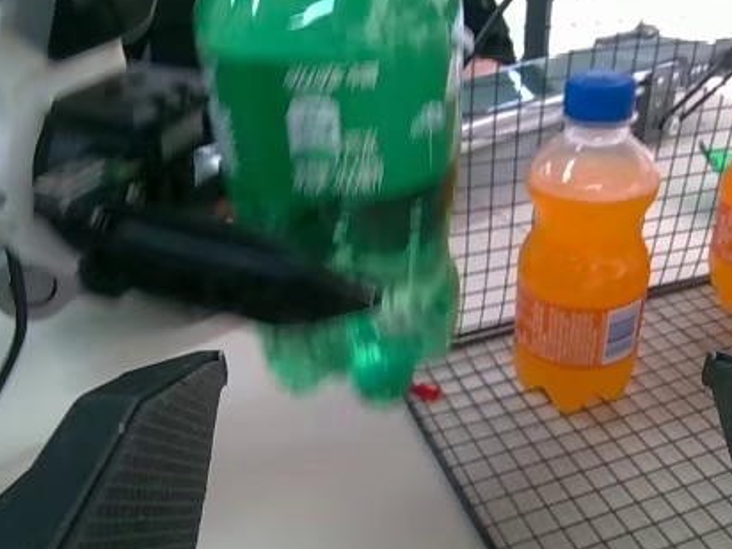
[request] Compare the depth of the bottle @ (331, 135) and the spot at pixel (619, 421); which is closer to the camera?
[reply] The bottle @ (331, 135) sits closer.
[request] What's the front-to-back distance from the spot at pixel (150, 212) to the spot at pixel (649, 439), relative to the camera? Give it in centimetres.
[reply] Something like 13.0 centimetres.
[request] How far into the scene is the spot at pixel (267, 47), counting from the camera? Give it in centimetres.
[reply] Somewhere near 15.7 centimetres.
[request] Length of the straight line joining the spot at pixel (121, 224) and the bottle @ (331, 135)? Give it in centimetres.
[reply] I'd say 6.2 centimetres.
